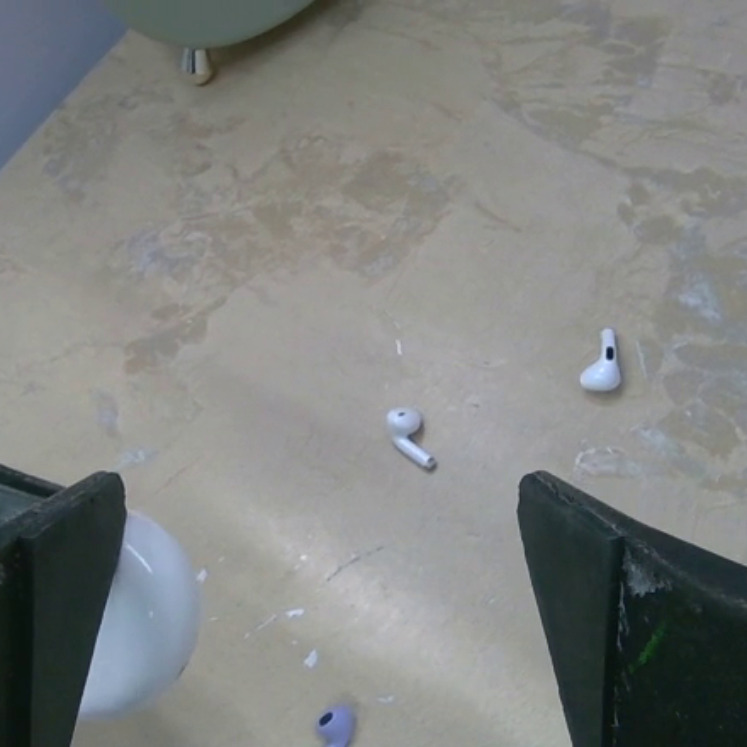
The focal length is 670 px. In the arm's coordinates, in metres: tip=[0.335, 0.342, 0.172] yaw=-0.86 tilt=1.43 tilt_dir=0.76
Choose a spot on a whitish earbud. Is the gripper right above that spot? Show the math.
Whitish earbud: at (338, 720)
Spot straight below the gripper: (455, 630)
Error right in the picture: about -0.048 m
Error up in the picture: about -0.033 m
Picture right, in the arm's axes = (cos(yaw), sin(yaw)) = (cos(-0.86), sin(-0.86)) = (0.652, -0.758)
Picture up, in the arm's axes = (-sin(yaw), cos(yaw)) = (0.758, 0.652)
Move = error right * picture right + error up * picture up = -0.048 * (0.652, -0.758) + (-0.033) * (0.758, 0.652) = (-0.056, 0.015) m
Target = tip + move = (0.335, 0.342) + (-0.056, 0.015) = (0.279, 0.357) m
Length of the move = sqrt((-0.056)^2 + 0.015^2) = 0.058 m
Lined up (within 0.02 m)? 0.058 >= 0.02, so no
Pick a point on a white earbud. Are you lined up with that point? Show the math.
White earbud: at (403, 420)
Spot straight below the gripper: (455, 630)
Error right in the picture: about -0.012 m
Error up in the picture: about 0.095 m
Picture right, in the arm's axes = (cos(yaw), sin(yaw)) = (cos(-0.86), sin(-0.86)) = (0.652, -0.758)
Picture up, in the arm's axes = (-sin(yaw), cos(yaw)) = (0.758, 0.652)
Move = error right * picture right + error up * picture up = -0.012 * (0.652, -0.758) + 0.095 * (0.758, 0.652) = (0.064, 0.071) m
Target = tip + move = (0.335, 0.342) + (0.064, 0.071) = (0.399, 0.413) m
Length of the move = sqrt(0.064^2 + 0.071^2) = 0.096 m
Lined up (within 0.02 m)? 0.096 >= 0.02, so no
